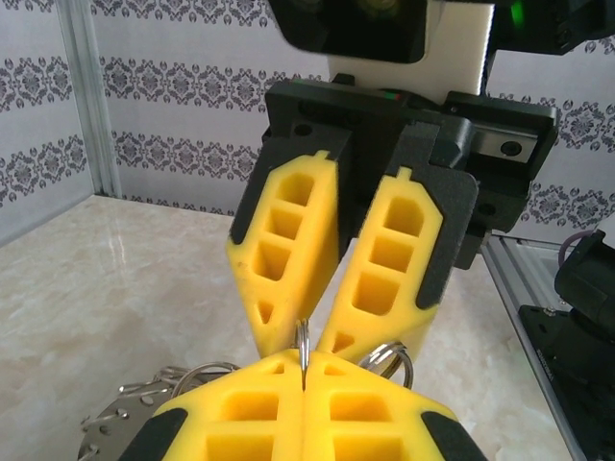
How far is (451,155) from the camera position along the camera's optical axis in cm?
10.8

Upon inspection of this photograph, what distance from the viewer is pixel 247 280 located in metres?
0.110

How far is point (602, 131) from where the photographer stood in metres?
0.564

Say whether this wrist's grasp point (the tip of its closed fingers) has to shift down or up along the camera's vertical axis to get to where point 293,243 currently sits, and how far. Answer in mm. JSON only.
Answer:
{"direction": "up", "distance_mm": 31}

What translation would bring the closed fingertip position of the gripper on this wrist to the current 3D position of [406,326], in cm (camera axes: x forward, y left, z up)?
(0.3, -2.6, 1.1)

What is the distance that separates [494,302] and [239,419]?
1.672 feet

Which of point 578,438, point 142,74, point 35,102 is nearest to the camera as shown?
point 578,438

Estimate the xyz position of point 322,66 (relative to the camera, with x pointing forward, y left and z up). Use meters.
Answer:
(0.606, -0.034, 0.269)

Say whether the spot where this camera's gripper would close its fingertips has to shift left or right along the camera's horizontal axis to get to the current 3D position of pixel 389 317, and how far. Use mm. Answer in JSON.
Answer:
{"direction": "right", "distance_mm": 22}

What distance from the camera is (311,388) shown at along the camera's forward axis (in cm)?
7.2

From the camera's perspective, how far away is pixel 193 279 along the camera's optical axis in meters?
0.503

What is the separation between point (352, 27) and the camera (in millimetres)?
101

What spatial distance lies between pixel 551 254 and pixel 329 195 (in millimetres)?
650

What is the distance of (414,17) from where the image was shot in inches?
3.61

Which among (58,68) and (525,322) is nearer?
(525,322)

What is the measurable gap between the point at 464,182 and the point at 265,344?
7.1 cm

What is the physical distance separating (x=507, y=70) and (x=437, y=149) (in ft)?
1.840

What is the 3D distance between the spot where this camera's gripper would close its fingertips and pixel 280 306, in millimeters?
19

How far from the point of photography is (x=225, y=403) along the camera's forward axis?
0.230 feet

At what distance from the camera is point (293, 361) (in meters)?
0.084

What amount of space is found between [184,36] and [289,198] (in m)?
0.631

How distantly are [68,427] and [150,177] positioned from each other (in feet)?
1.780

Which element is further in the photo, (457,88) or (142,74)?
(142,74)

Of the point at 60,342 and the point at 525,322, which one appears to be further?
the point at 525,322

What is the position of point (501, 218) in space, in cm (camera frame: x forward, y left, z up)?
(13.6, -7.2, 0.5)

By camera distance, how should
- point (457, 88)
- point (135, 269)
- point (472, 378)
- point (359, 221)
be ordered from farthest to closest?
point (135, 269) > point (472, 378) > point (359, 221) > point (457, 88)

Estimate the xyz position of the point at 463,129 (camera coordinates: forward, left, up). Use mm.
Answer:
(112, -49, 31)
